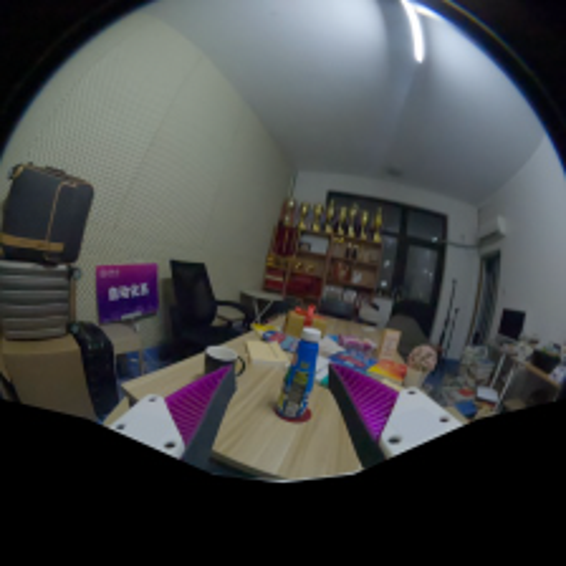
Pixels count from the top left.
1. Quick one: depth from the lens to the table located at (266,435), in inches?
14.5 in
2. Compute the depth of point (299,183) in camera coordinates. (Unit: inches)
151.3 in
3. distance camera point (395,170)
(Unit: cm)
285.6 cm
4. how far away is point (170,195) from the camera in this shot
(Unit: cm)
158.7 cm
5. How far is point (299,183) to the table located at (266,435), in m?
4.101 m
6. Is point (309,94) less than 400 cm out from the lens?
Yes
